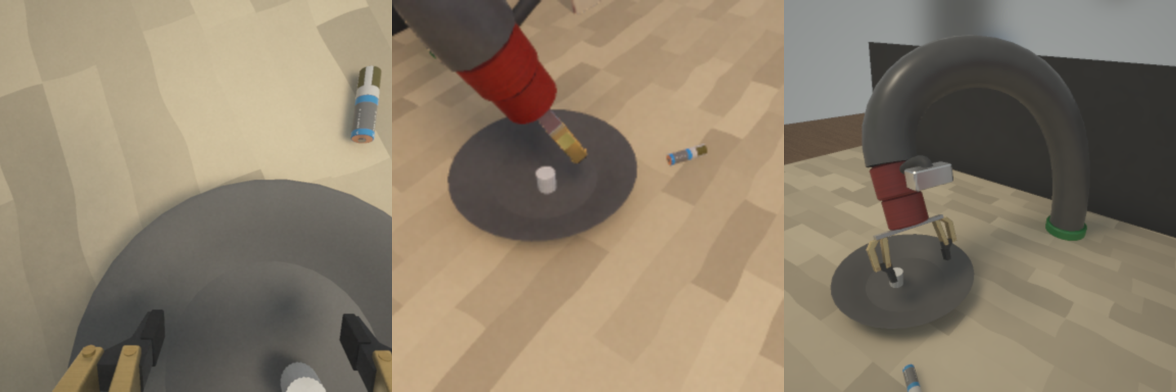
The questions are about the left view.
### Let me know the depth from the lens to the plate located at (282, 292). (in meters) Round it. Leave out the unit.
0.18

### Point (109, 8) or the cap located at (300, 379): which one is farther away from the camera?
point (109, 8)

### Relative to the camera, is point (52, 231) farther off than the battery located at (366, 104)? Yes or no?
Yes.

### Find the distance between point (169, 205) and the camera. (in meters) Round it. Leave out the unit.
0.21

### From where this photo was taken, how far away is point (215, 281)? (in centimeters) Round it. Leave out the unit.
19

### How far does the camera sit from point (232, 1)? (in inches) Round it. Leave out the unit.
9

